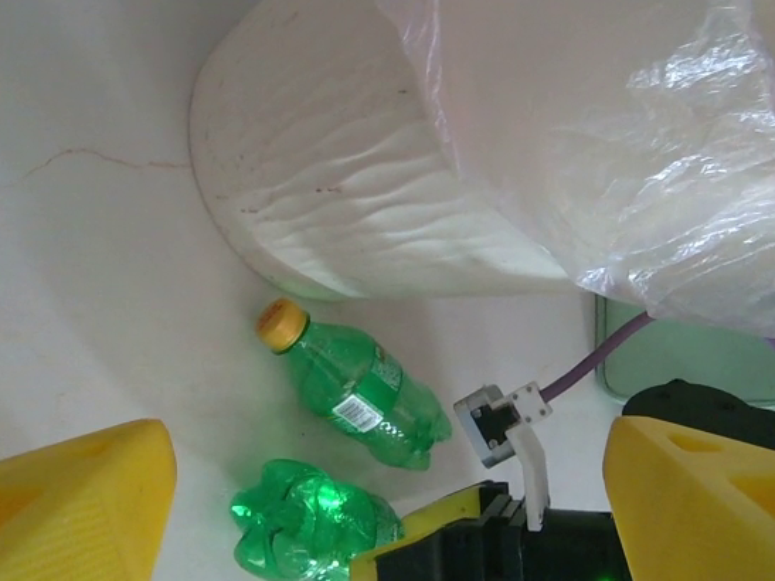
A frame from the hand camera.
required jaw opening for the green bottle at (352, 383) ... 0.057 meters
